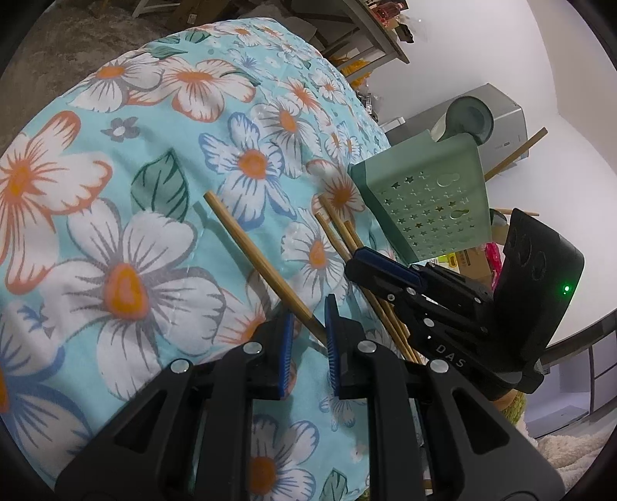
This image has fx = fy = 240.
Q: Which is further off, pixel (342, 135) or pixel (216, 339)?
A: pixel (342, 135)
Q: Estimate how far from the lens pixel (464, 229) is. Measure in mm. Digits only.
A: 257
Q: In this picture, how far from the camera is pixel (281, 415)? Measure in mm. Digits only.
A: 88
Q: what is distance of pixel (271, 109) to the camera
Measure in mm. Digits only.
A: 132
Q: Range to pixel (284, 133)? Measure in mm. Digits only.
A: 142
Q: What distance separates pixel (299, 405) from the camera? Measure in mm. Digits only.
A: 98
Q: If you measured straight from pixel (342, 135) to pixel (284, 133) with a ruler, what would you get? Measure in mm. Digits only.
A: 124
